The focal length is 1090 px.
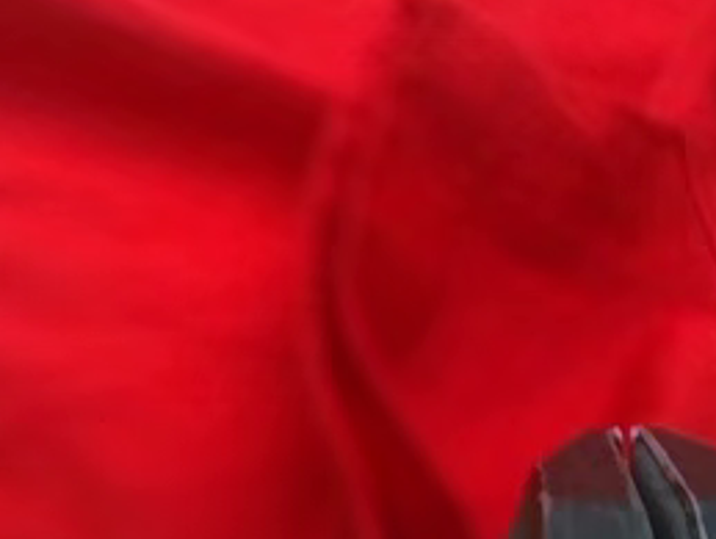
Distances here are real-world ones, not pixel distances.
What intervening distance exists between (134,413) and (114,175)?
2.21 inches

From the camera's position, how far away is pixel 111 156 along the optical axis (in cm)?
20.4

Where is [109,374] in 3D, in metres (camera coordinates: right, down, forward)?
(-0.036, 0.016, 0.166)

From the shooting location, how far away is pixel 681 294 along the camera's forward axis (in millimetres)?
159

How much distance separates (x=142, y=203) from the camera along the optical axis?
0.638 ft

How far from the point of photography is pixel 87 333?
0.17m

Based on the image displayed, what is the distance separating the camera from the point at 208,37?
214mm

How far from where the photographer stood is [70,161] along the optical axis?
0.666 feet

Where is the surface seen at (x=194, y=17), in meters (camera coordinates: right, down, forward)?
(-0.030, -0.048, 0.220)

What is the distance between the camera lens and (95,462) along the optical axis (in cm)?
15.4

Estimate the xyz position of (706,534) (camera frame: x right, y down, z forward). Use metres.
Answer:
(0.022, 0.017, 0.067)

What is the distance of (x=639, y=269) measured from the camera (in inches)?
6.39

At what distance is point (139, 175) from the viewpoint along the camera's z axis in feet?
0.66
